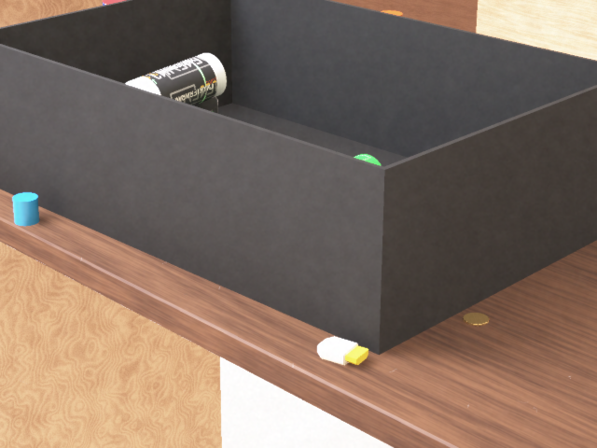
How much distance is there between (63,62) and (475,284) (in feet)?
1.976

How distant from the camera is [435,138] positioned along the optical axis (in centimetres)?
157.2

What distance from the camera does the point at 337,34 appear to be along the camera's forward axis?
163.4 cm

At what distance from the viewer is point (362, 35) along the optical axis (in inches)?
63.23

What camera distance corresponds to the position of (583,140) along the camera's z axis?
1.316 m

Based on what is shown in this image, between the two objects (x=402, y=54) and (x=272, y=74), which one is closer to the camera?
(x=402, y=54)

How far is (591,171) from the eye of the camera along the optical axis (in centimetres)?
134.5

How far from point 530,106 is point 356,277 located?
0.409 metres

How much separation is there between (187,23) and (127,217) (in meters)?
0.423

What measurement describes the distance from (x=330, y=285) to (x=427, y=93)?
0.449 meters

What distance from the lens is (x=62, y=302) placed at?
6.590 feet

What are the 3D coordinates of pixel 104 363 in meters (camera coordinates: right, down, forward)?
(-0.302, 0.217, 2.105)

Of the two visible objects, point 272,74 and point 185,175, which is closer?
point 185,175

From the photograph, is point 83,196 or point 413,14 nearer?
point 83,196

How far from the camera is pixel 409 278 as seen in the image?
116.3cm

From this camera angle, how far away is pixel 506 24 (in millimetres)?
3606

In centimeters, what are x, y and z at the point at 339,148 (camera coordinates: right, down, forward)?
(4.9, -9.1, 163.7)
